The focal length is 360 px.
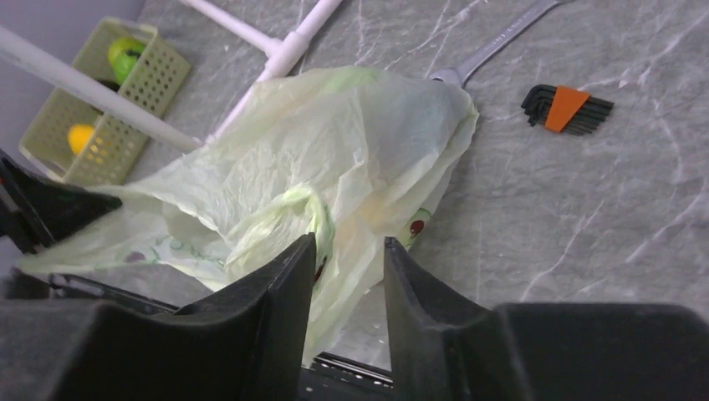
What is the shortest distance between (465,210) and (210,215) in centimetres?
24.7

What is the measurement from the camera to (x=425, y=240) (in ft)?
1.26

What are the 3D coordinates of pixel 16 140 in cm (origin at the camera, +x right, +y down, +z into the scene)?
(-64.2, -10.8, 66.8)

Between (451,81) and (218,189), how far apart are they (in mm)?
285

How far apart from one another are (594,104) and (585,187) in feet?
0.28

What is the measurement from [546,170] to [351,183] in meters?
0.20

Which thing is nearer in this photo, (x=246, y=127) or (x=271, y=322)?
(x=271, y=322)

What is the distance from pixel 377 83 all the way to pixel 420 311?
1.000ft

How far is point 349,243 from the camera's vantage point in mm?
278

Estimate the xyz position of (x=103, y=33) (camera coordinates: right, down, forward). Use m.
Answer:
(-0.496, -0.318, 0.689)

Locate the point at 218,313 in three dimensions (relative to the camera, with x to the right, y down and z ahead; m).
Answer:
(-0.028, 0.022, 0.071)

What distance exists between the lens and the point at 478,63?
0.42m

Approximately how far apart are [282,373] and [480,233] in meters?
0.31

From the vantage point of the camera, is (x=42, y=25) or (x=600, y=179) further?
(x=42, y=25)

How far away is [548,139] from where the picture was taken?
0.37m

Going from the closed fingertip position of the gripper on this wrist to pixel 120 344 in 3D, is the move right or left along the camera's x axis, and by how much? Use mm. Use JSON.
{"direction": "left", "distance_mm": 19}

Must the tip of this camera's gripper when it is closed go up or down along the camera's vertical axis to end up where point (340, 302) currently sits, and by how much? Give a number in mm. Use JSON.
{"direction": "down", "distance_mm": 61}

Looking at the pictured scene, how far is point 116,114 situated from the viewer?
1.359 ft

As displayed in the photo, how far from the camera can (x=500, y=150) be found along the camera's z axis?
1.260 ft

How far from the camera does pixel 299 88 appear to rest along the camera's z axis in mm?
417

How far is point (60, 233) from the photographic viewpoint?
0.37 meters

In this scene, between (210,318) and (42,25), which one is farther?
(42,25)

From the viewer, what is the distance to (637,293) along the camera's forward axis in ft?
0.98

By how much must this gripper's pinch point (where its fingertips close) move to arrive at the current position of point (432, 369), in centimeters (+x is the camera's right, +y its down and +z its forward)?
(1.7, 0.7, -9.4)

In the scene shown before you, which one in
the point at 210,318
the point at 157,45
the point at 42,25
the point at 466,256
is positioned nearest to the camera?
the point at 210,318

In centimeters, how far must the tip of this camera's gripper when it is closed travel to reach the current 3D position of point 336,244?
13.1

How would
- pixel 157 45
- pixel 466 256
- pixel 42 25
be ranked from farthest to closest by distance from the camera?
1. pixel 42 25
2. pixel 157 45
3. pixel 466 256
